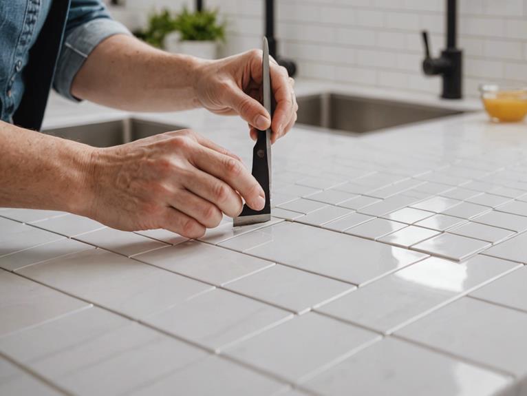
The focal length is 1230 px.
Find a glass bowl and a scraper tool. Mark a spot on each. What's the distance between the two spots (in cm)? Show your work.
Glass bowl: pixel (507, 102), depth ~ 206.5 cm
Scraper tool: pixel (261, 152), depth ~ 147.2 cm
Offset in the image plane ~ 38.4 cm
Depth offset = 206.5 - 147.2 = 59.3 cm
Straight-line distance = sqrt(offset in the image plane**2 + depth offset**2) = sqrt(38.4**2 + 59.3**2) = 70.6 cm
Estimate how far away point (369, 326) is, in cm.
121.6
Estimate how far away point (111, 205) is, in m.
1.391
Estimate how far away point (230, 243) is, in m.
1.420
